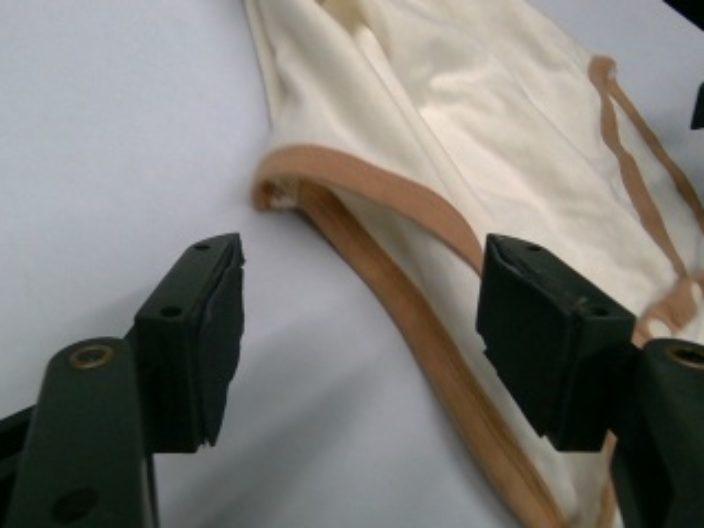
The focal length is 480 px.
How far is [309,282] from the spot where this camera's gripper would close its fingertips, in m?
0.03

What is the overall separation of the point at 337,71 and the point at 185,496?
13.4 cm

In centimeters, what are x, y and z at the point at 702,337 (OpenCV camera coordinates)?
(13.4, 2.8, 18.8)

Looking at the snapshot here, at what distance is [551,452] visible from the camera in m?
0.13

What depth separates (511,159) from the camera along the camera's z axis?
197 millimetres

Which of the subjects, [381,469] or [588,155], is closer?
[381,469]

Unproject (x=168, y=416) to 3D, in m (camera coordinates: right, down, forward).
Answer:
(-0.028, 0.023, 0.071)

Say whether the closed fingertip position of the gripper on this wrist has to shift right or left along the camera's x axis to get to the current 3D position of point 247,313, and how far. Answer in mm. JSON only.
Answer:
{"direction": "left", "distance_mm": 33}

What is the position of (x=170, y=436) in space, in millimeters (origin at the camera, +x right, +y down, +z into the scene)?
(-28, 27, 72)

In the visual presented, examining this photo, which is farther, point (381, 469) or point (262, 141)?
point (262, 141)

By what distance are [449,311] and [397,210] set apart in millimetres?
32

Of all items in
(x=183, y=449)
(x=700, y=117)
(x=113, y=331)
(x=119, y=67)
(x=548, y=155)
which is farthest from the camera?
(x=700, y=117)

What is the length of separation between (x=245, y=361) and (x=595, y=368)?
3.15 inches

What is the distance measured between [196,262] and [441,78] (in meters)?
0.15

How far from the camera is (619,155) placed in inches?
9.36

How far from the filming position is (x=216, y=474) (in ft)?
0.35

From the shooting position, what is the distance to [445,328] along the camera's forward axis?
5.44 inches

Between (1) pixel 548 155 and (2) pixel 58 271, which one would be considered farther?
(1) pixel 548 155

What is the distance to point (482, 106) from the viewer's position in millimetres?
201

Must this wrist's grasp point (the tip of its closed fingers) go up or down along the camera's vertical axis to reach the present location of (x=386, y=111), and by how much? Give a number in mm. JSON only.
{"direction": "up", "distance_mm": 51}

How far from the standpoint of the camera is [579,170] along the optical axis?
0.20 meters

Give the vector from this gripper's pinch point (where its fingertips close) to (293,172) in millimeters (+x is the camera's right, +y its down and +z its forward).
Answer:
(-20, -27, 17)

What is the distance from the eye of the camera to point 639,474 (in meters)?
0.07

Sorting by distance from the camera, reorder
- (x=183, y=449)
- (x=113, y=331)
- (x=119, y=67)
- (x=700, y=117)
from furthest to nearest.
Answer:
(x=700, y=117)
(x=119, y=67)
(x=113, y=331)
(x=183, y=449)

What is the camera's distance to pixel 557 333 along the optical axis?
3.06 inches

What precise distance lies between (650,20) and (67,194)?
40.8 centimetres

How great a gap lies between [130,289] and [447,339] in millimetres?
87
